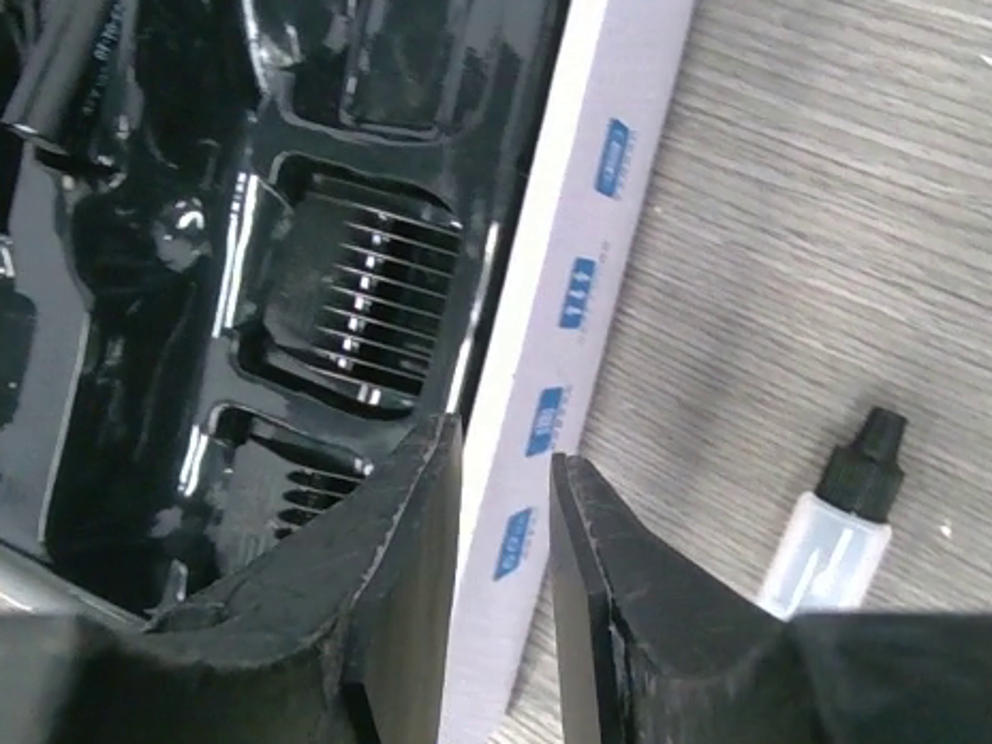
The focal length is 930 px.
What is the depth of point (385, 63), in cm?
20.9
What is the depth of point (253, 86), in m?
0.24
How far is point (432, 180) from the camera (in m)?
0.20
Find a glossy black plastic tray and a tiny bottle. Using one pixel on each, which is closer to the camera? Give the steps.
Glossy black plastic tray: pixel (152, 180), depth ≈ 24.0 cm
Tiny bottle: pixel (832, 546), depth ≈ 19.8 cm
Comparison: 19.8 < 24.0
Closer: tiny bottle
